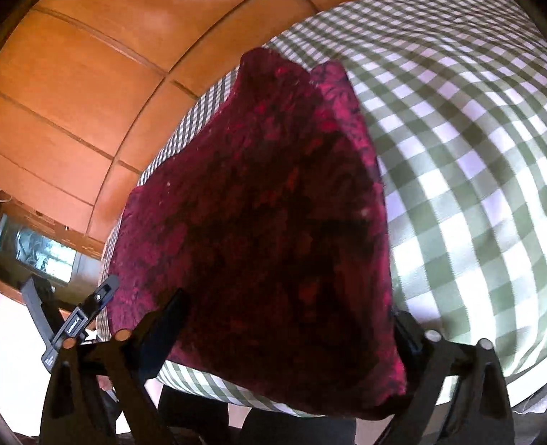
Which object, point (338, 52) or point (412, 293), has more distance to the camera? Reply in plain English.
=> Of point (338, 52) and point (412, 293), the camera is farther from point (338, 52).
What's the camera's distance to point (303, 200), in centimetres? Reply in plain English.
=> The estimated depth of point (303, 200) from the camera is 13.8 cm.
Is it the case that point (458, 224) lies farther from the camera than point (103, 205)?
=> no
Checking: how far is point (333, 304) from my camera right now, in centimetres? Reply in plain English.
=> The distance between the lens and point (333, 304) is 10.5 cm.
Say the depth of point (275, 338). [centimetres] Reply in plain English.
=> Point (275, 338) is at a depth of 11.6 cm.
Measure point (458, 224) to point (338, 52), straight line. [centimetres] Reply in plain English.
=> Straight-line distance, point (458, 224) to point (338, 52): 27.1 cm.
